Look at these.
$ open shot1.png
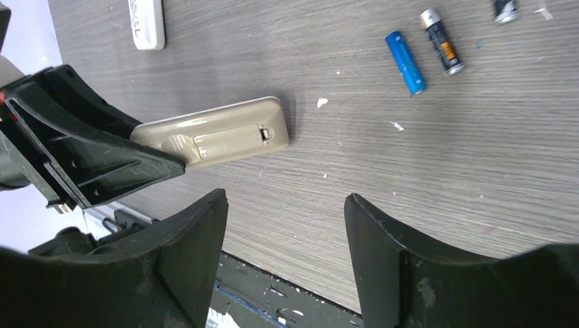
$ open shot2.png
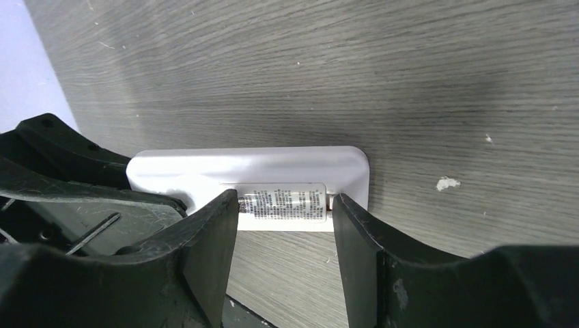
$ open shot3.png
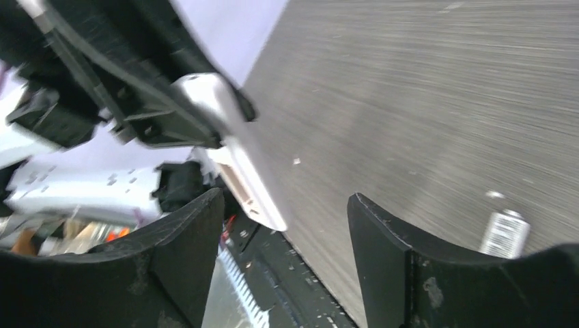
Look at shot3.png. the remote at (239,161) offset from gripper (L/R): 3.1 centimetres to the left
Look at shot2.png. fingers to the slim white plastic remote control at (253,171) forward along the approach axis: 1.0 centimetres
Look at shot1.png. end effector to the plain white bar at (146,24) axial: 25.5 centimetres
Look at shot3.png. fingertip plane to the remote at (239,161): 4.2 centimetres
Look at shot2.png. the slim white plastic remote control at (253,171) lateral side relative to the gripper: left
